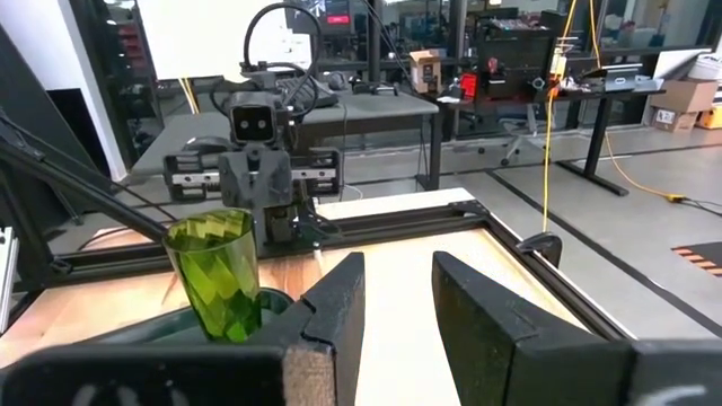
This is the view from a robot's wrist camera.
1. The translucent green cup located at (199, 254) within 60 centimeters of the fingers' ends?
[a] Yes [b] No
a
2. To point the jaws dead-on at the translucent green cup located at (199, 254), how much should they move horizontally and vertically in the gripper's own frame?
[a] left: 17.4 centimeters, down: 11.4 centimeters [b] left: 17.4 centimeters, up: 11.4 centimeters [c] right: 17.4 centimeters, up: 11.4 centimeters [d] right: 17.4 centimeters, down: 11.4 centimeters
a
